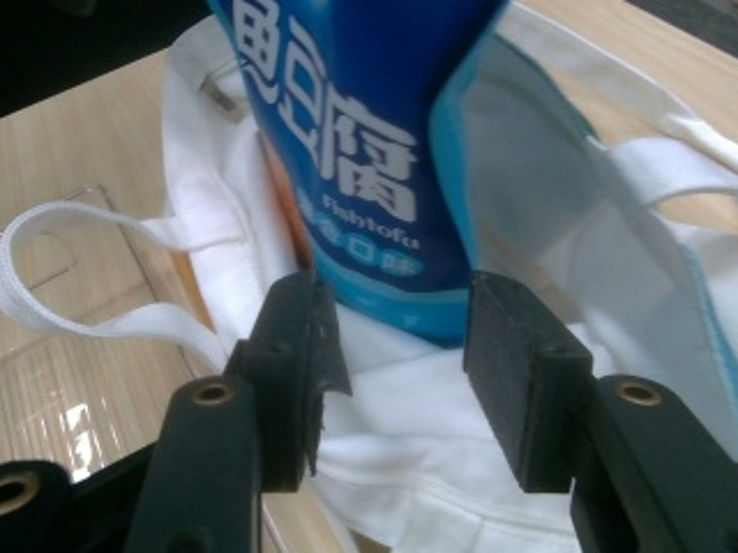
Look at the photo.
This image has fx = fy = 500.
Depth estimate for the spot at (732, 277), please.
0.177 m
What distance is the spot at (383, 448) from the camera at?
0.165 m
how far away is the spot at (570, 365) from the camera in this shot
0.073 m
distance from camera to the spot at (487, 256)?
0.274 m
